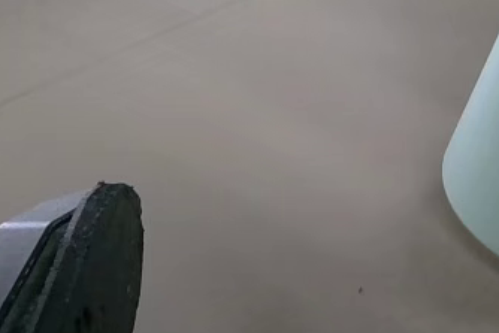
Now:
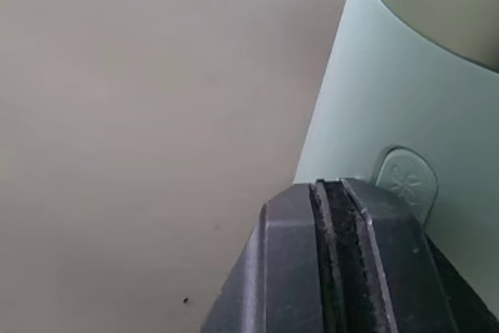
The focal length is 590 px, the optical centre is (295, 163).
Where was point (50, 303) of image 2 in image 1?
[276, 285]
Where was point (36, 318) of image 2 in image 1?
[269, 294]
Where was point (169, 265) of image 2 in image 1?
[350, 264]
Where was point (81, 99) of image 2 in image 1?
[266, 147]
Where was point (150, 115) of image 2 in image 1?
[317, 160]
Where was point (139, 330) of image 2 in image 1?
[338, 305]
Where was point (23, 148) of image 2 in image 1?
[234, 181]
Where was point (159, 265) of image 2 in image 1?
[343, 264]
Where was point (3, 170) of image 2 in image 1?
[225, 197]
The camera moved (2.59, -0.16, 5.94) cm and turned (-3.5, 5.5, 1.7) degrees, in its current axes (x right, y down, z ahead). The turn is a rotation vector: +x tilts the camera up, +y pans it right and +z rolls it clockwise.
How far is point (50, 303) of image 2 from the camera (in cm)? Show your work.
In image 1: (276, 285)
Lens distortion: small
With the camera's turn undone = (276, 285) rotated by (3.5, -5.5, -1.7) degrees = (223, 250)
Parallax in x = 223 - 50 = 173 px
Pixels from centre = 223 - 295 = -72 px
Depth = (focal length * move right - pixels from centre * move ahead) / parallax = (590 * 2.59 - (-72) * 5.94) / 173 = (1528.1 - (-427.68)) / 173 = 1955.78 / 173 = 11.3 cm
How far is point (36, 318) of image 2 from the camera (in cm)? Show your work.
In image 1: (269, 294)
Lens distortion: small
With the camera's turn undone = (269, 294) rotated by (3.5, -5.5, -1.7) degrees = (216, 259)
Parallax in x = 216 - 36 = 180 px
Pixels from centre = 216 - 295 = -79 px
Depth = (focal length * move right - pixels from centre * move ahead) / parallax = (590 * 2.59 - (-79) * 5.94) / 180 = (1528.1 - (-469.26)) / 180 = 1997.36 / 180 = 11.1 cm
